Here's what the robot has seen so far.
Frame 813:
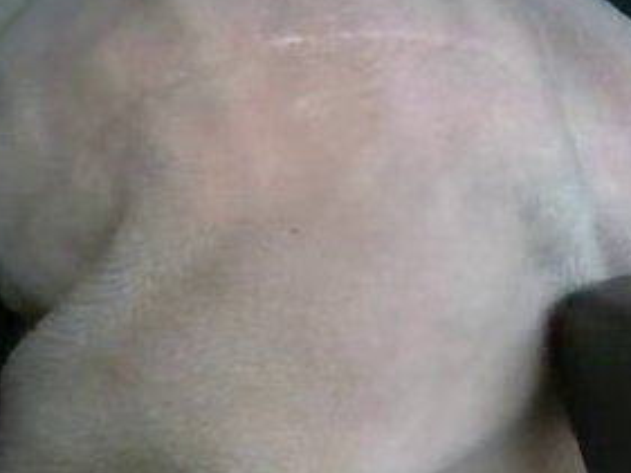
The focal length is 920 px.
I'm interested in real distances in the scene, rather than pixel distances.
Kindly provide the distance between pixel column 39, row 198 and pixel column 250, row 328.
2 cm.

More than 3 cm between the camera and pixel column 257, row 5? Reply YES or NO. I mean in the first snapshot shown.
YES.

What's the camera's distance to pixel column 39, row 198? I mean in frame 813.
8 cm.

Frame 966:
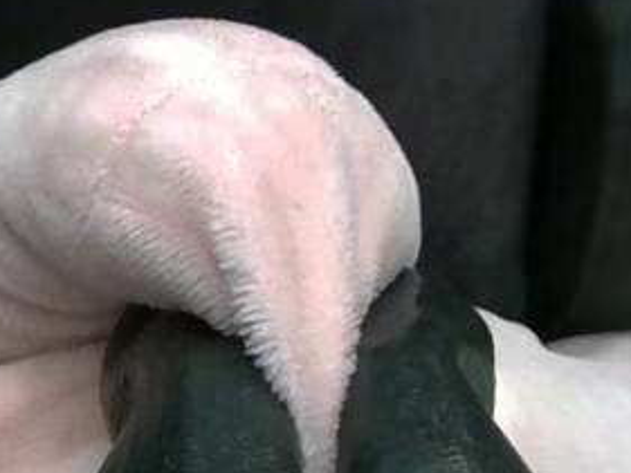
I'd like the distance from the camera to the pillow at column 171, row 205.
7 cm.

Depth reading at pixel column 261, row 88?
8 cm.

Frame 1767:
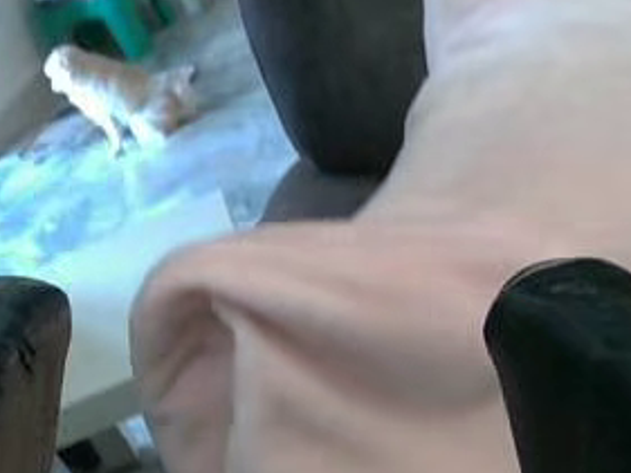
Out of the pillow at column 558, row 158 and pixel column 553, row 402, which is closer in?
Pixel column 553, row 402.

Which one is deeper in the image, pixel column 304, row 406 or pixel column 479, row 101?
Pixel column 479, row 101.

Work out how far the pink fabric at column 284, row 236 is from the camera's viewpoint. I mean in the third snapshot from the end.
7 cm.

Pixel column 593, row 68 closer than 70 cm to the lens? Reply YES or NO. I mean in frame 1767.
YES.

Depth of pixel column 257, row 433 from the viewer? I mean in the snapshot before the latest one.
6 cm.

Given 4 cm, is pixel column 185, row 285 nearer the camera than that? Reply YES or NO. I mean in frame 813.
NO.

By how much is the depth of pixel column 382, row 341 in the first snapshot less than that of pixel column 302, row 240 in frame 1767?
15 cm.

